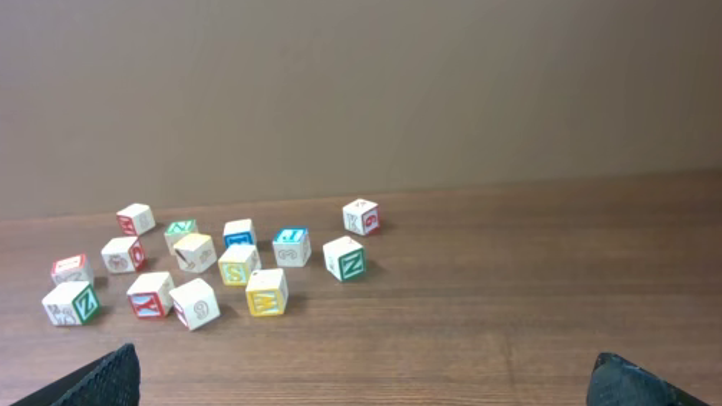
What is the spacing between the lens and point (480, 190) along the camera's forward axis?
0.61 metres

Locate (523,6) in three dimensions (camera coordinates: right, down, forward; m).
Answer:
(0.186, -0.225, 0.530)

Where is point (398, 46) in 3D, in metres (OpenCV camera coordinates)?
(0.045, -0.188, 0.559)

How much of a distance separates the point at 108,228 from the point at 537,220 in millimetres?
554

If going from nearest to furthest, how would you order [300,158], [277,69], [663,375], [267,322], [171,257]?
[663,375]
[267,322]
[171,257]
[277,69]
[300,158]

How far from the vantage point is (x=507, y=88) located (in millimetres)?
571

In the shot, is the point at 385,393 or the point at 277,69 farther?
the point at 277,69

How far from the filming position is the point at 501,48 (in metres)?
0.55

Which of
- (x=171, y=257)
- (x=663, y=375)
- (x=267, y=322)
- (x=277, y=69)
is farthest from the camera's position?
(x=277, y=69)

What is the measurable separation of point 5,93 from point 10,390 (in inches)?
17.11

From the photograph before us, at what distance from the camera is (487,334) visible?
1.207 feet

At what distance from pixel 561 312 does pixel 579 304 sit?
1.8 centimetres

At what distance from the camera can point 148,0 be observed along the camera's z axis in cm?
55.5

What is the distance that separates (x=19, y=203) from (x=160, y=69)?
1.063ft

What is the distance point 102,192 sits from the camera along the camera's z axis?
67.5cm

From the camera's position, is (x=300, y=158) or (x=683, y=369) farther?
(x=300, y=158)

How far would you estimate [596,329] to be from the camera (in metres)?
0.36

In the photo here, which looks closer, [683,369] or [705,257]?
[683,369]

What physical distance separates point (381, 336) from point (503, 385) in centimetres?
10.2

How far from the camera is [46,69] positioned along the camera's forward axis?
601 mm

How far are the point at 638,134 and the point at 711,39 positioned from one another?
12.7cm

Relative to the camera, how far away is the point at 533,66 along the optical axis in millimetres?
558

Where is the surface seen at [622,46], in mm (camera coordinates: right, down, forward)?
(307, -184, 541)
